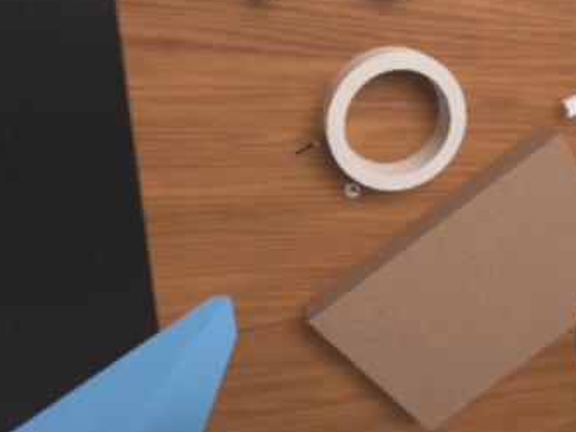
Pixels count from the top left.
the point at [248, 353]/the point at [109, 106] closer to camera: the point at [248, 353]
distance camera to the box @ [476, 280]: 38.8 cm
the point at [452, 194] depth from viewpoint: 37.7 cm
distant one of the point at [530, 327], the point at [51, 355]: the point at [51, 355]
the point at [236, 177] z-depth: 36.5 cm
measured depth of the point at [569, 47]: 33.1 cm
